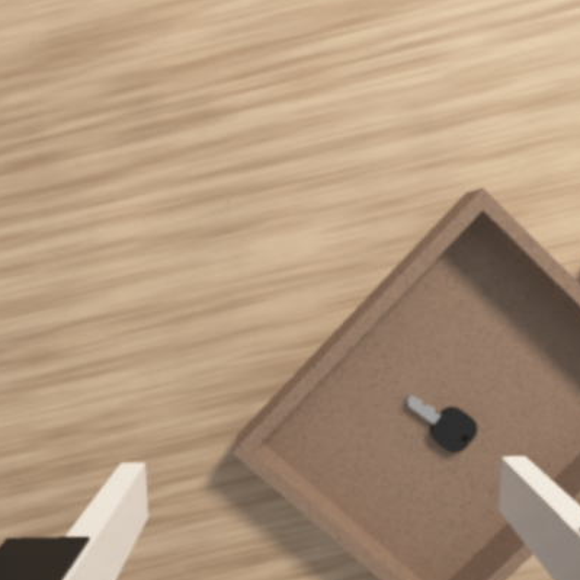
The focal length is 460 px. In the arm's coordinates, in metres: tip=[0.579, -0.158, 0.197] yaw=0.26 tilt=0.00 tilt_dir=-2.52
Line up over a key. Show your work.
Key: pixel (446, 425)
Going straight down, the gripper lands at: (309, 380)
Offset right in the picture ≈ 0.074 m
Offset up in the picture ≈ -0.030 m
Picture right, in the arm's axes = (cos(yaw), sin(yaw)) = (cos(0.26), sin(0.26)) = (0.966, 0.257)
Picture up, in the arm's axes = (-sin(yaw), cos(yaw)) = (-0.257, 0.966)
Move = offset right × picture right + offset up × picture up = 0.074 × (0.966, 0.257) + (-0.030) × (-0.257, 0.966) = (0.079, -0.010) m
Target = tip + move = (0.579, -0.158) + (0.079, -0.010) = (0.658, -0.168) m
Length of the move = √(0.079² + (-0.010)²) = 0.080 m
Lined up already (within 0.02 m)? 0.080 ≥ 0.02, so no
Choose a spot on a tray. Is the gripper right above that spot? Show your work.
Tray: pixel (481, 362)
Going straight down, the gripper lands at: (309, 380)
Offset right in the picture ≈ 0.093 m
Offset up in the picture ≈ 0.003 m
Picture right, in the arm's axes = (cos(yaw), sin(yaw)) = (cos(0.26), sin(0.26)) = (0.966, 0.257)
Picture up, in the arm's axes = (-sin(yaw), cos(yaw)) = (-0.257, 0.966)
Move = offset right × picture right + offset up × picture up = 0.093 × (0.966, 0.257) + 0.003 × (-0.257, 0.966) = (0.089, 0.027) m
Target = tip + move = (0.579, -0.158) + (0.089, 0.027) = (0.668, -0.131) m
Length of the move = √(0.089² + 0.027²) = 0.093 m
Lined up (within 0.02 m)? 0.093 ≥ 0.02, so no
